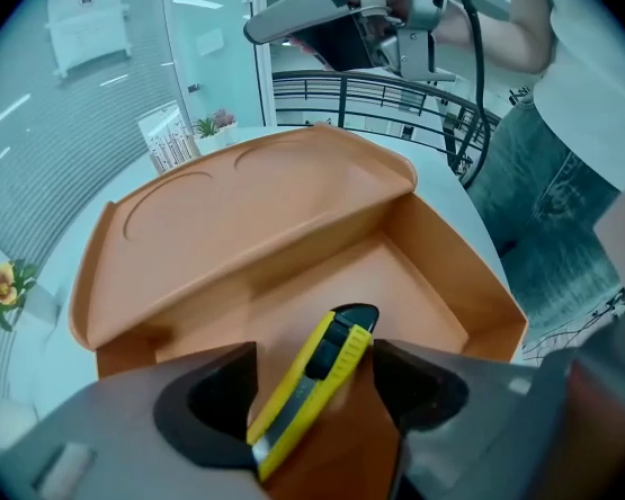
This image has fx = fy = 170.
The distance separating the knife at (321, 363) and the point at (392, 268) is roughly 9.9 centimetres.
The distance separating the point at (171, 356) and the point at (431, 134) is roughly 366.8 centimetres.
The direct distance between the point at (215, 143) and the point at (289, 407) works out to 41.9 centimetres.
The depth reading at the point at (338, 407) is 8.2 centimetres.
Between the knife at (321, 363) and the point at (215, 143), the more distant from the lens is the point at (215, 143).
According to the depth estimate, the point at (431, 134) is 224.1 centimetres from the camera.
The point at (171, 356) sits 9.1 centimetres from the camera.
